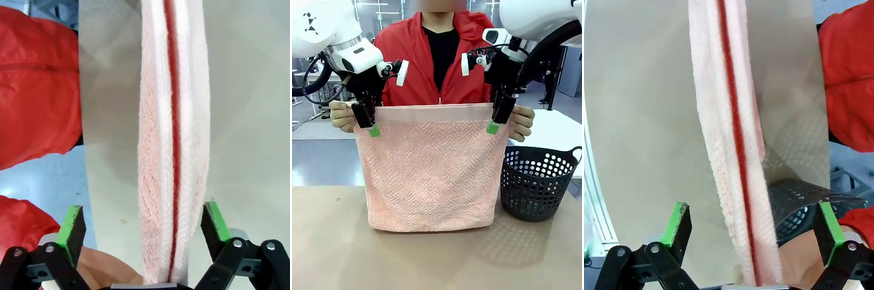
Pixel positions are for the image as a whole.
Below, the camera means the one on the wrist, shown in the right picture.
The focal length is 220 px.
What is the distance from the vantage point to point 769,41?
494 millimetres

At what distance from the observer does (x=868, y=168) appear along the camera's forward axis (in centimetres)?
162.4

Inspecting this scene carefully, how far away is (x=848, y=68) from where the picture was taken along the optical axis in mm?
427

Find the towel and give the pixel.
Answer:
(731, 121)

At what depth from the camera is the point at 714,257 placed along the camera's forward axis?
1.798 ft

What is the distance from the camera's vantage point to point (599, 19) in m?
0.426

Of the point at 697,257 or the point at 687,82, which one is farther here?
the point at 697,257

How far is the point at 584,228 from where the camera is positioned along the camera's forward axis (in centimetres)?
58.0

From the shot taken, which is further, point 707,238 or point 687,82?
point 707,238

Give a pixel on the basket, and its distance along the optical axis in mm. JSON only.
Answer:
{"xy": [799, 207], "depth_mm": 337}

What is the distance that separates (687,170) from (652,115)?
148 mm

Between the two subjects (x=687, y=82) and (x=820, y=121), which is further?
(x=820, y=121)

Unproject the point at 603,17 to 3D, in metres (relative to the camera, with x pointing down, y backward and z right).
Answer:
(-0.313, -0.427, -0.316)

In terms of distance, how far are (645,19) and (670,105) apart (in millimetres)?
222

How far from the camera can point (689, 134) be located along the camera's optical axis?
19.60 inches

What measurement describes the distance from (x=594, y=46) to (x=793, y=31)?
49.8cm

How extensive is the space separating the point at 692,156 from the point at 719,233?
21.1 centimetres

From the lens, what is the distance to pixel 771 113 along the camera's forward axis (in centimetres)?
51.8

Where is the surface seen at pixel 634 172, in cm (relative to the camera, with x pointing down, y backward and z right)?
(6.3, -49.0, -22.3)
